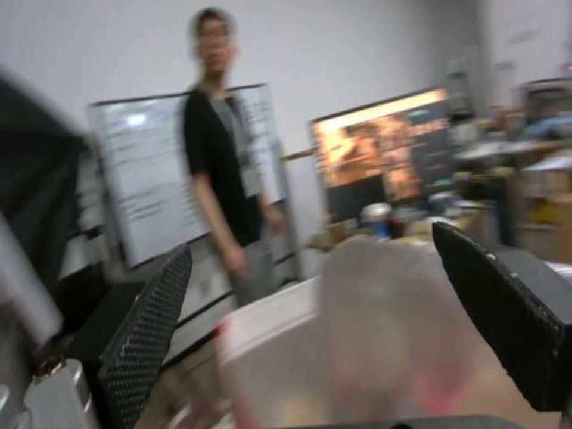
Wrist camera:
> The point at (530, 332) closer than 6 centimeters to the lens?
No
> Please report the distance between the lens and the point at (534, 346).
7.2 centimeters
